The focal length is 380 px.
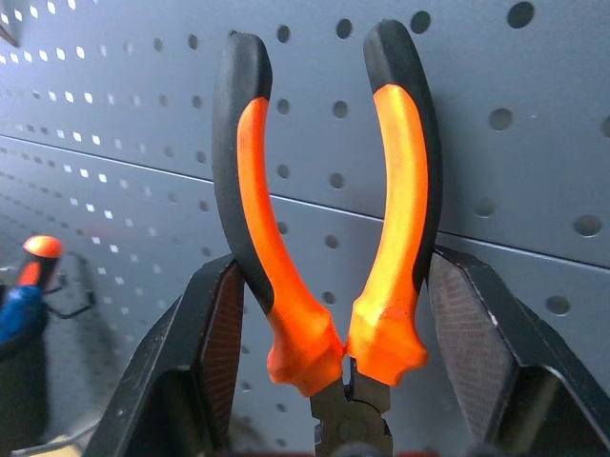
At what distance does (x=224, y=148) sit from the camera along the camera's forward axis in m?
0.085

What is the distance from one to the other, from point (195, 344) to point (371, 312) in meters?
0.042

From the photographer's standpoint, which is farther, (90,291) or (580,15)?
(90,291)

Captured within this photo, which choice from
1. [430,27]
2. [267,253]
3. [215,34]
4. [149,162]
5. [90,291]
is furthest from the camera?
[90,291]

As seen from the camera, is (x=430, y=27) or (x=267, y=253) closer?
(x=267, y=253)

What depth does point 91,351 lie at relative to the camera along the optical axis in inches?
12.79

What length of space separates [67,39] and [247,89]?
202mm

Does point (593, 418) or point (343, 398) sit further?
point (343, 398)

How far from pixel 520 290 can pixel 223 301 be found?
0.095 meters

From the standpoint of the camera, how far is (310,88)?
138 mm

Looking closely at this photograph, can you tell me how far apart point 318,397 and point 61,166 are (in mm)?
263

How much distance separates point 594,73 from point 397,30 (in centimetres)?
5.1

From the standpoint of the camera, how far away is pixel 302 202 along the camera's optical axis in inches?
6.10

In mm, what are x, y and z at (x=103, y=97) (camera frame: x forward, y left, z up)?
(214, 113, 75)

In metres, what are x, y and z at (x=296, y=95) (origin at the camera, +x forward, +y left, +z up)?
(0.142, 0.001, 0.050)

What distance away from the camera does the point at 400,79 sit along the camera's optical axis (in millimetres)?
87

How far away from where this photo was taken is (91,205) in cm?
25.7

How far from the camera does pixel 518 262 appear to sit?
0.382 ft

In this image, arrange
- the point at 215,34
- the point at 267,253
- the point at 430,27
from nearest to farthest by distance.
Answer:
the point at 267,253 < the point at 430,27 < the point at 215,34

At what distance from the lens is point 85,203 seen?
0.261 meters

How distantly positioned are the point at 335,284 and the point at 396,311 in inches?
2.70

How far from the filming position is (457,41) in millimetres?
108

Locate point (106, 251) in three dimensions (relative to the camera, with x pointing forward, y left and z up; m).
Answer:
(0.261, 0.135, -0.017)
